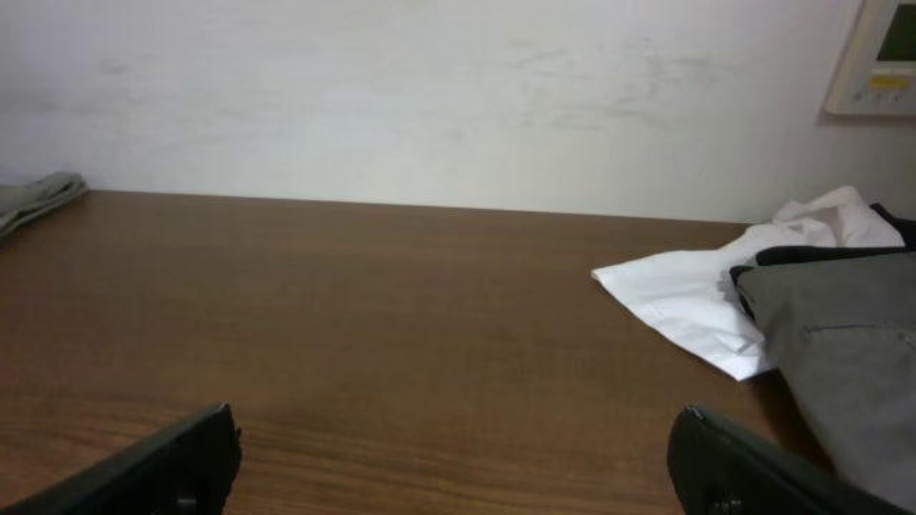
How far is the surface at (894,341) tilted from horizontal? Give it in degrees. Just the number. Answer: 9
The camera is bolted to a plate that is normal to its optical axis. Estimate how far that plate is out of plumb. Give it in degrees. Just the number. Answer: 29
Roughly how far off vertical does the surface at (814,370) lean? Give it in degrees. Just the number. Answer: 68
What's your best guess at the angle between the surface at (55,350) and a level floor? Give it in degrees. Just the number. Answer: 0
